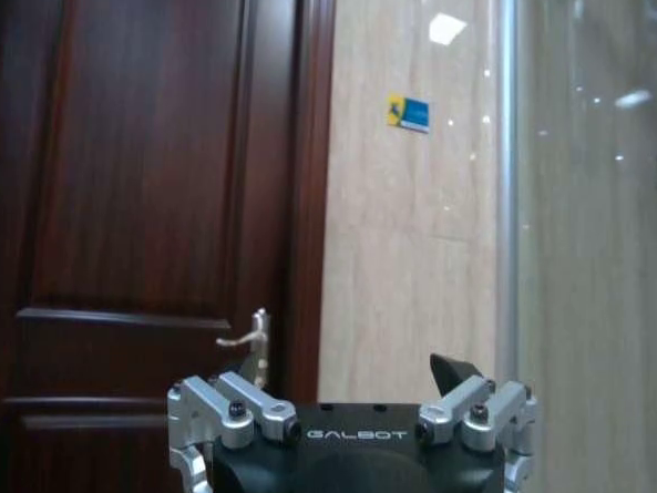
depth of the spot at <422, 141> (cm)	96.1
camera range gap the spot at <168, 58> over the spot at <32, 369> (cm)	13.0
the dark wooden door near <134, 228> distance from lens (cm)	82.9
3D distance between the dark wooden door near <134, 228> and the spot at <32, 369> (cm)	29.4
